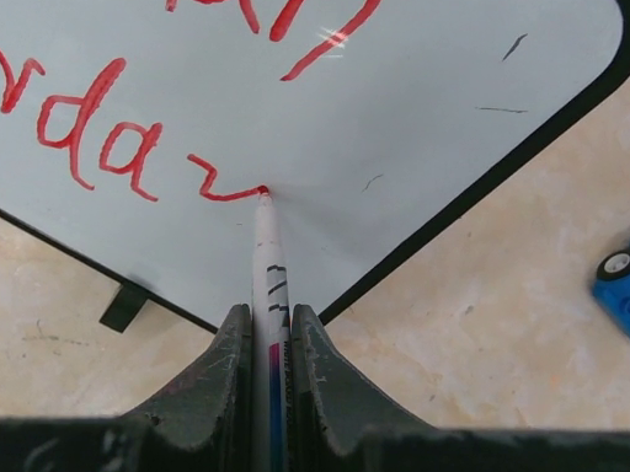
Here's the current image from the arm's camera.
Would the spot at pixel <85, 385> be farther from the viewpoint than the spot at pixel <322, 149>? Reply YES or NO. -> YES.
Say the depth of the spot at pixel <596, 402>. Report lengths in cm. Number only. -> 34.3
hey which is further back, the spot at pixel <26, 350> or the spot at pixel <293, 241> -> spot at pixel <26, 350>
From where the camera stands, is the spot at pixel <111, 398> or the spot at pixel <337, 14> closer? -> spot at pixel <337, 14>
